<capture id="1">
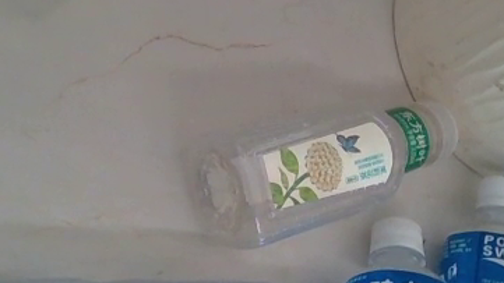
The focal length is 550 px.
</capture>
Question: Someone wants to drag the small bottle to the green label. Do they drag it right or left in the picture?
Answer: Right.

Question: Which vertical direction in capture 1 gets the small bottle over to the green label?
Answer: Up.

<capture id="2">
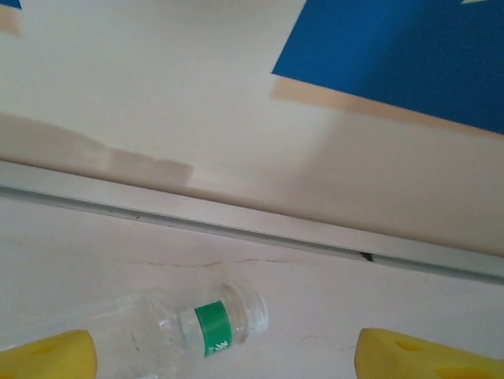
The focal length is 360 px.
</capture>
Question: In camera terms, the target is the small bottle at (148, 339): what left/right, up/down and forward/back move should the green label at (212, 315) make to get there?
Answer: 4.4 centimeters to the left; 2.3 centimeters down; 2.4 centimeters forward.

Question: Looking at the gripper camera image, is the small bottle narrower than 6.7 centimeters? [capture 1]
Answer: Yes.

